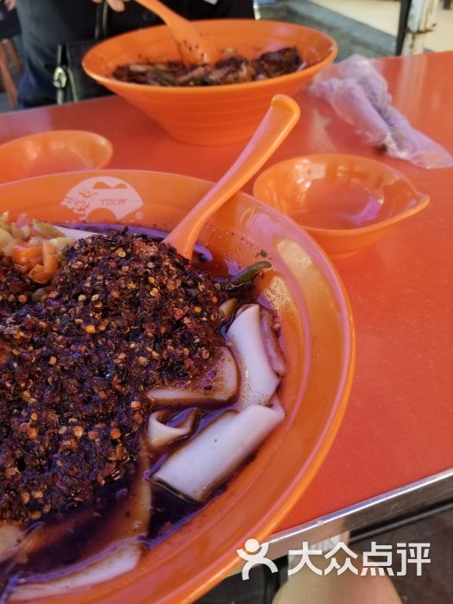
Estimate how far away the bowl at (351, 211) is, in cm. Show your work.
Edges: (253, 188), (428, 202)
Physical size ≈ 12.8 cm
Size in pixels = √((428 − 253)² + (202 − 188)²) = 176 px
Focal length ≈ 450 px
Depth = focal length × physical size ÷ size in pixels = 450 × 12.8 ÷ 176 = 32.7 cm
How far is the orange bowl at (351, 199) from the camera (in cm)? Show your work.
Edges: (252, 190), (428, 202)
Physical size ≈ 12.8 cm
Size in pixels = √((428 − 252)² + (202 − 190)²) = 176 px
Depth = focal length × physical size ÷ size in pixels = 450 × 12.8 ÷ 176 = 32.7 cm
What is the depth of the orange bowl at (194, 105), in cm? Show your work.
Edges: (82, 61), (334, 59)
Physical size ≈ 26.9 cm
Size in pixels = √((334 − 82)² + (61 − 59)²) = 252 px
Depth = focal length × physical size ÷ size in pixels = 450 × 26.9 ÷ 252 = 48.0 cm
